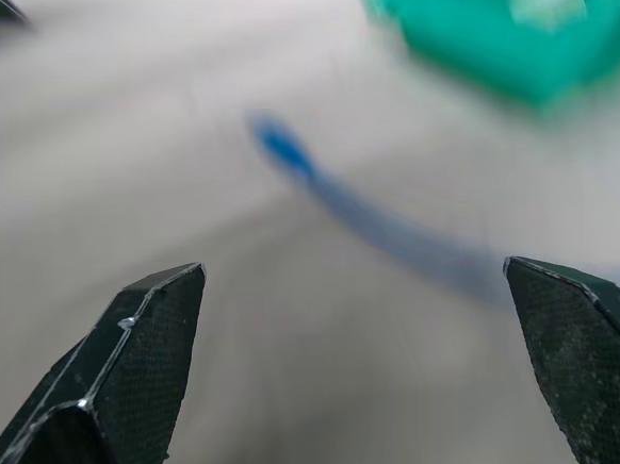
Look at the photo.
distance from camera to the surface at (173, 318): 8cm.
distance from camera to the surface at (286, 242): 14cm.
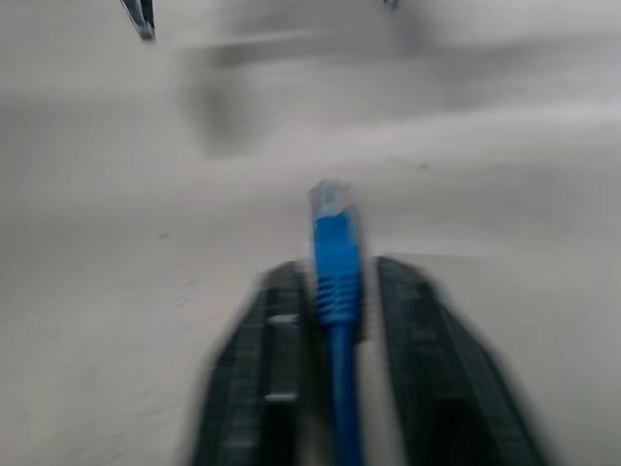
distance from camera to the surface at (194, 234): 11cm.
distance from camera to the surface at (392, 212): 11cm.
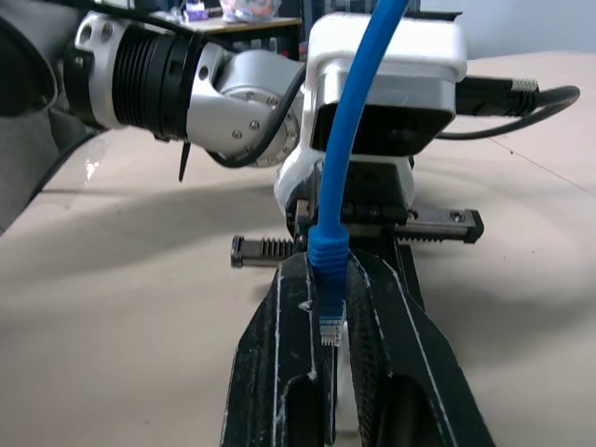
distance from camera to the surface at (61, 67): 19cm.
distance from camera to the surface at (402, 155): 13cm.
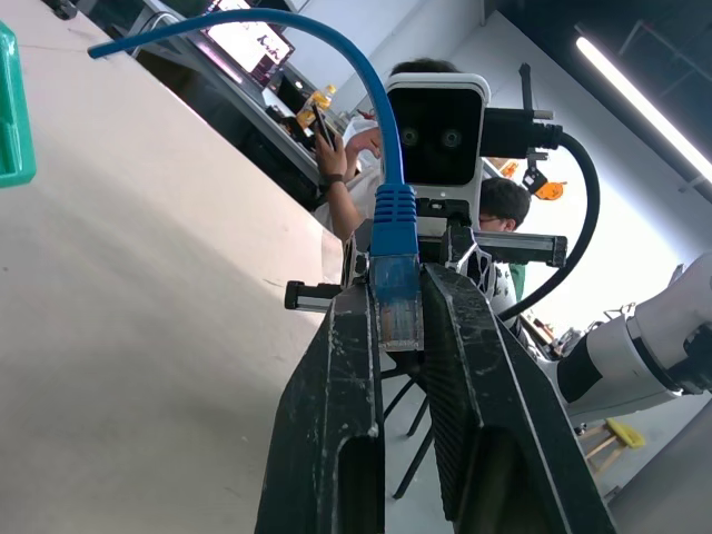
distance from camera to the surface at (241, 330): 30cm.
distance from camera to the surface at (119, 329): 22cm.
